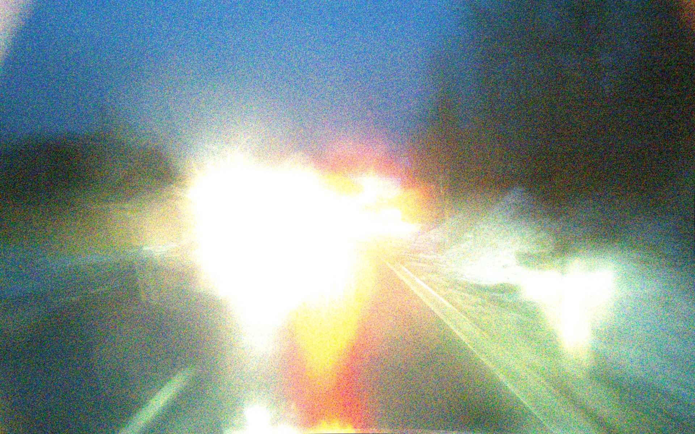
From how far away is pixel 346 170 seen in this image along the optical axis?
131 ft

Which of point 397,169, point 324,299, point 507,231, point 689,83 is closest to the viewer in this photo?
point 324,299

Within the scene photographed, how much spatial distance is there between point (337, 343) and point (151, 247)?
58.1ft

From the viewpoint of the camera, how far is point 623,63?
12.8 m

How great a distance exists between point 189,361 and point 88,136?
42308mm

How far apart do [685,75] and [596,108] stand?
5.86 metres

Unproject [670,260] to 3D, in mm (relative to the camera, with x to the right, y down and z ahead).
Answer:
(5046, 714, 9304)

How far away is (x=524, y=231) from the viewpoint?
17619 mm

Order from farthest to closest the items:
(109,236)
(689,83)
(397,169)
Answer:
(397,169) → (109,236) → (689,83)

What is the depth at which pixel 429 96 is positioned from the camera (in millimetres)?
58555

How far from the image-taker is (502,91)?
74.0ft

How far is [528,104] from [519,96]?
112 inches

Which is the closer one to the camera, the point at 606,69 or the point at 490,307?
the point at 490,307

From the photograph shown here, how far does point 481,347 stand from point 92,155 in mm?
38867

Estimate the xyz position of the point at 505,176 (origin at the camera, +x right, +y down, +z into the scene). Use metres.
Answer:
(6.36, -1.46, 24.38)

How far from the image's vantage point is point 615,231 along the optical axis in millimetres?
11779

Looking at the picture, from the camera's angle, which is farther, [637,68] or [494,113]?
[494,113]

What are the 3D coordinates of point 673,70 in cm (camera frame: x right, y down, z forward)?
(674, -287, 1228)

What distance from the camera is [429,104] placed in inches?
2323

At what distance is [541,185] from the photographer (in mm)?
19890

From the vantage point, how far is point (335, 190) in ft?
131

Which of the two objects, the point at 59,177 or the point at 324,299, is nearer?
the point at 324,299

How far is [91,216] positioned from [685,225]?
700 inches
